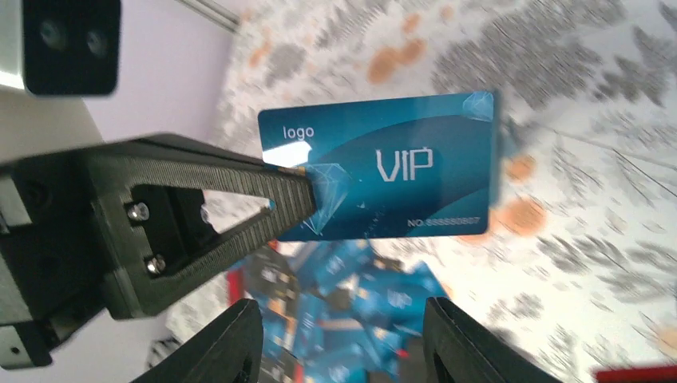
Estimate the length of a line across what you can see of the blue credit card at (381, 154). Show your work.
Real span ≈ 5.2 cm
Edges: (377, 101), (389, 237)
Span in pixels = √((389 − 377)² + (237 − 101)²) = 137 px
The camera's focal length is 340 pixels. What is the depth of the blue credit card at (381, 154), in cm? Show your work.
Distance = focal length × real span ÷ span in pixels = 340 × 5.2 ÷ 137 = 12.9 cm
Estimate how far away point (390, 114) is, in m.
0.123
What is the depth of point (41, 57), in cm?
11.3
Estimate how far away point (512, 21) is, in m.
0.300
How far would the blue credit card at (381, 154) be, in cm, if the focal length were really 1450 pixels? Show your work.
Distance = focal length × real span ÷ span in pixels = 1450 × 5.2 ÷ 137 = 55.0 cm
